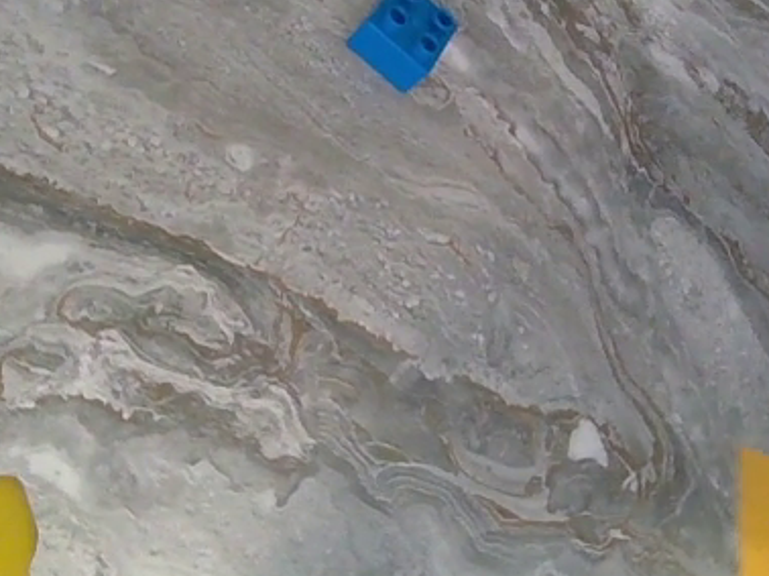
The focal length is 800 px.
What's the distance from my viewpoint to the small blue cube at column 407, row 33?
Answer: 31.5cm, roughly.
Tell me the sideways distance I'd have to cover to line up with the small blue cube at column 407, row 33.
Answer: Looks like 0.7cm to the left.
